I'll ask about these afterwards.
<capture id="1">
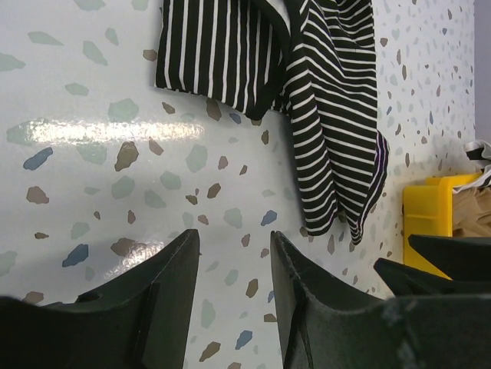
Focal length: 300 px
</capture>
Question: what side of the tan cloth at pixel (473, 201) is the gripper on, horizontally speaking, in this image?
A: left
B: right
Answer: A

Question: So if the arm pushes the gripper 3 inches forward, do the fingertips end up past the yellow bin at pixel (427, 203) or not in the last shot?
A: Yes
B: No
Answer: B

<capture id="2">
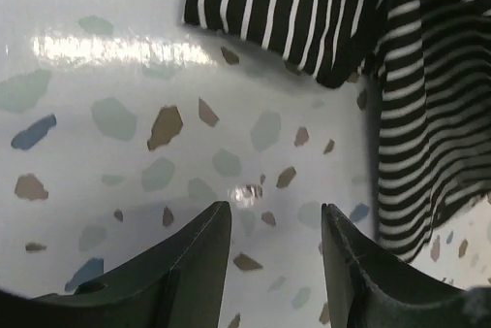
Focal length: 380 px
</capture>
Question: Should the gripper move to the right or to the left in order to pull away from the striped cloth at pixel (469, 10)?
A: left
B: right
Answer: A

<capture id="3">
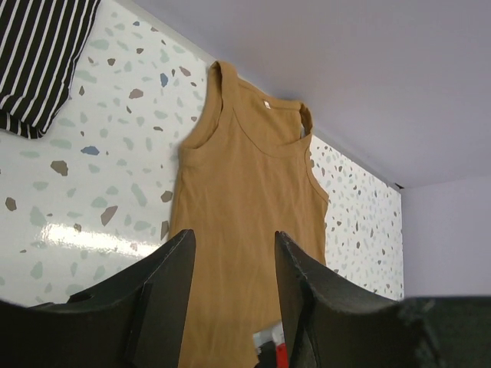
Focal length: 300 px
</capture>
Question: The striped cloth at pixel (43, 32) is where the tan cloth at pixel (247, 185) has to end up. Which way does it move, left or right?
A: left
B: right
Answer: A

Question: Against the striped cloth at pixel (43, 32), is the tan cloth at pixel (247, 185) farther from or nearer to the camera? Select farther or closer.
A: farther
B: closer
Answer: A

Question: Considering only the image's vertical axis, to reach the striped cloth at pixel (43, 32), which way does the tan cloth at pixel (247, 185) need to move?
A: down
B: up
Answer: B

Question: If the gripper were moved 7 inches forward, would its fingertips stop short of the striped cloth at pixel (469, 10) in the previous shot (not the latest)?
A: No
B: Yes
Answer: A

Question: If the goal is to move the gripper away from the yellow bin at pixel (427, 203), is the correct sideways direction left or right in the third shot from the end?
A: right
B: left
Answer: B

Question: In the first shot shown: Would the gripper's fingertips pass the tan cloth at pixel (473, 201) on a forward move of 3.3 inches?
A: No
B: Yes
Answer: A

